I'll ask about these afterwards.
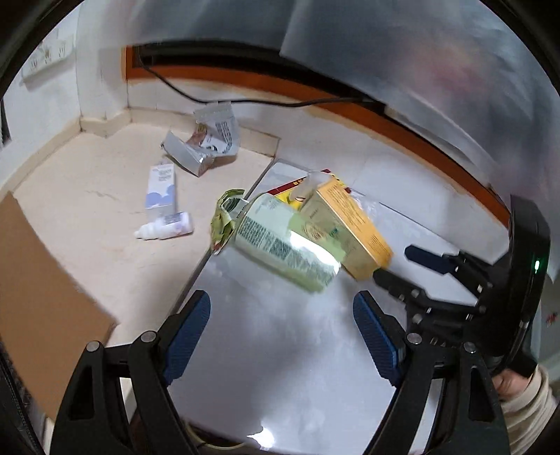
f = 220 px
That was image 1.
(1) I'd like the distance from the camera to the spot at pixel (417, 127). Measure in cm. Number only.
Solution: 22.1
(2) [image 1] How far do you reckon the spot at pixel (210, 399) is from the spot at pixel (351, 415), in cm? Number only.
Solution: 13.6
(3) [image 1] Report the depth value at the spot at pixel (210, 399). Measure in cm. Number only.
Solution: 13.9
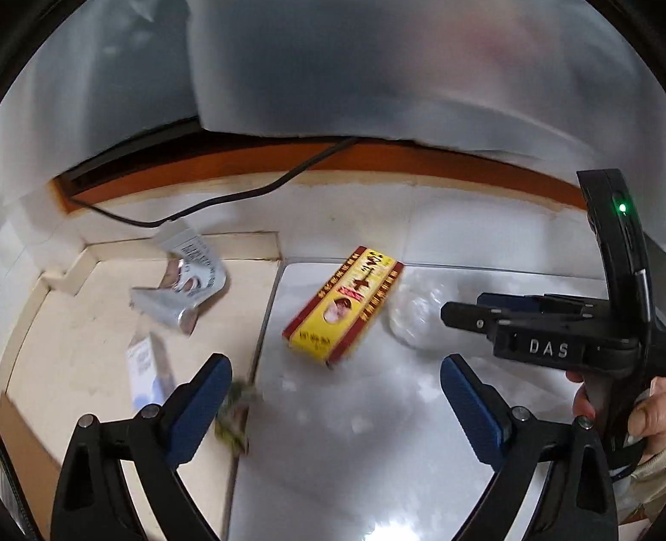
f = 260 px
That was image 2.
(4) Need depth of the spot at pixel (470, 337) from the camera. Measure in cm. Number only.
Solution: 23.8
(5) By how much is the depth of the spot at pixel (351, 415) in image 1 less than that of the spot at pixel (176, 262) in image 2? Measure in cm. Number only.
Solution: 15.5
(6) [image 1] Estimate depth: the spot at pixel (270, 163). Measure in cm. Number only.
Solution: 36.3
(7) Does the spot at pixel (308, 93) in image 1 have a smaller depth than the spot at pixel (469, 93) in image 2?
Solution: no
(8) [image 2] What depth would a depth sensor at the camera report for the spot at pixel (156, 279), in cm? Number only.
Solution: 31.1
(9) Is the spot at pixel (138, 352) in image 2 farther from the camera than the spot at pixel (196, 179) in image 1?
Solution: no
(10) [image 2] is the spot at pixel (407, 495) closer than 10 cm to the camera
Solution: no
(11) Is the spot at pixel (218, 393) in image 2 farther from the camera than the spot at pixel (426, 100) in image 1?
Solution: no
